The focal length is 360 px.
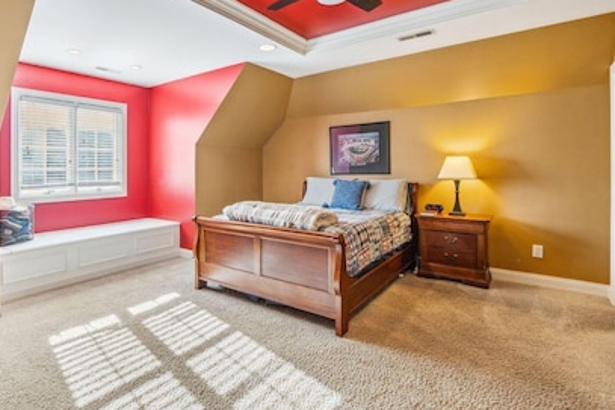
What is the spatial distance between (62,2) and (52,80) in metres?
1.95

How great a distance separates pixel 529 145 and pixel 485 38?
1170 mm

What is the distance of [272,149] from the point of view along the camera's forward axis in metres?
5.56

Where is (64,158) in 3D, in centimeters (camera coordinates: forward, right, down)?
(404, -303, -58)

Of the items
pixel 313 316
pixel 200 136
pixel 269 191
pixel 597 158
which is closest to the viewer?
pixel 313 316

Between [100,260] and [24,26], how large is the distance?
249 centimetres

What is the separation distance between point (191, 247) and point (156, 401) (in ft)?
9.63

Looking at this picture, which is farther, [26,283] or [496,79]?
[496,79]

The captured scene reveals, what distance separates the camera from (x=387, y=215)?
12.6 ft

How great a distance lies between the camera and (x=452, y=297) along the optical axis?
3.53 metres

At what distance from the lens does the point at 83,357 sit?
87.4 inches

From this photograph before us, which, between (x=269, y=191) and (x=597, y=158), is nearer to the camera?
(x=597, y=158)

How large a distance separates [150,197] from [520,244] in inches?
184

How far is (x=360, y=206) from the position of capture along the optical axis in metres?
4.38

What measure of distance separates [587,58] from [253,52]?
3.09 metres

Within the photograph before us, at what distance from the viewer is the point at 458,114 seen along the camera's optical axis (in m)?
4.19

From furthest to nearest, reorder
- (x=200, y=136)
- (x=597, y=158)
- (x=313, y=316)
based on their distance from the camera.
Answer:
(x=200, y=136) → (x=597, y=158) → (x=313, y=316)

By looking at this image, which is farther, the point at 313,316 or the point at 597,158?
the point at 597,158

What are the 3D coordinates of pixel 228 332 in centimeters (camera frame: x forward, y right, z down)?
(267, -61, 94)

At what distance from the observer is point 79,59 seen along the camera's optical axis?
3.52m

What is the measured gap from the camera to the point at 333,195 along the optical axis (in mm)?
4560

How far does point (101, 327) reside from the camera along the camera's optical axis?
104 inches

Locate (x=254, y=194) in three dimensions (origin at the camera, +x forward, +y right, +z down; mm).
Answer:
(5559, -878, -181)
